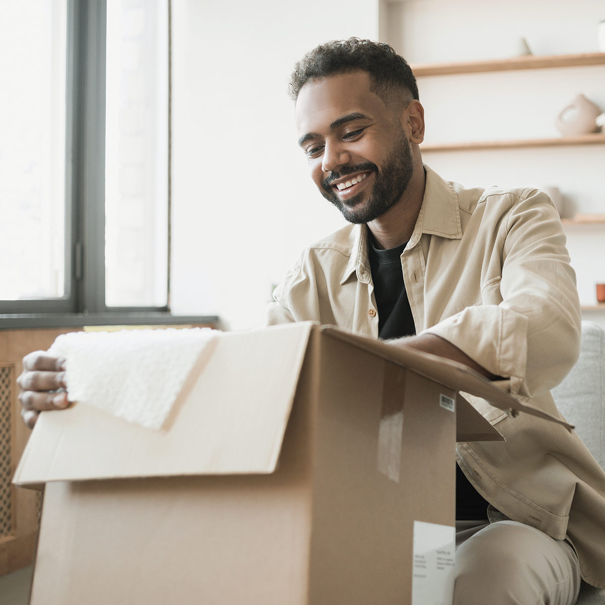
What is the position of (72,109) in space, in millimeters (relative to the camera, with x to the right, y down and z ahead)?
(-839, -704, 2340)

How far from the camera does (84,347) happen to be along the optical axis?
0.58m

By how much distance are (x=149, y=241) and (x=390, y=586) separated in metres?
2.51

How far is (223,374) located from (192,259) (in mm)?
2396

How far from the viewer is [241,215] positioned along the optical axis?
2.85 meters

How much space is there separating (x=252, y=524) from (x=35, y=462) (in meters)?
0.21

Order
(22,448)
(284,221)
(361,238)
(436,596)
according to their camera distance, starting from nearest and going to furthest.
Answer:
1. (436,596)
2. (361,238)
3. (22,448)
4. (284,221)

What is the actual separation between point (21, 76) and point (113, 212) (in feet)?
1.95

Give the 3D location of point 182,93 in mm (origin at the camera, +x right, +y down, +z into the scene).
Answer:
(-542, -947, 2902)

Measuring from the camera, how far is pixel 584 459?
97cm

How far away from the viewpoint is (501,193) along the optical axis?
1.14 metres

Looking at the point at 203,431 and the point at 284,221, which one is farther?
the point at 284,221

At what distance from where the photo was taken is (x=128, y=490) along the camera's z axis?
0.54 meters

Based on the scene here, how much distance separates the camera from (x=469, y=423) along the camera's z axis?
75 centimetres

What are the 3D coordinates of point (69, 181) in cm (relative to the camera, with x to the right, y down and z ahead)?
(-85, -44, 233)

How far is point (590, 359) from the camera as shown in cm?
133

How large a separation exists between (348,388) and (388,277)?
723mm

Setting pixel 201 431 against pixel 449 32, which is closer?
pixel 201 431

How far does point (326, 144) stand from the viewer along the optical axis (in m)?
1.23

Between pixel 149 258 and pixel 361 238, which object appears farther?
pixel 149 258

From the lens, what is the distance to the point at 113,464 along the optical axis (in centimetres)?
53

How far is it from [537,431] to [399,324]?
1.03 ft

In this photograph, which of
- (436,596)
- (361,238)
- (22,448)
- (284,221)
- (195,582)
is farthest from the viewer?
(284,221)
